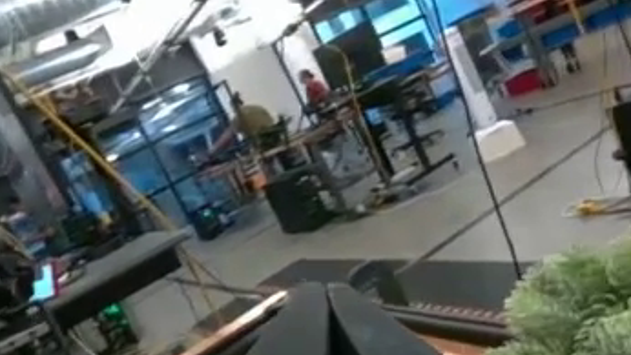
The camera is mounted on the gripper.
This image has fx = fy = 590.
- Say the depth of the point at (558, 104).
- around 5.35 meters
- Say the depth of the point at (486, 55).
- around 5.07 meters
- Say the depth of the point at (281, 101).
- around 5.48 meters
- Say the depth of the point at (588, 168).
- around 3.62 meters
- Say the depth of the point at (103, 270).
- around 1.18 meters
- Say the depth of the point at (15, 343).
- around 0.53 meters
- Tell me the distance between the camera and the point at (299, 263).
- around 4.36 meters
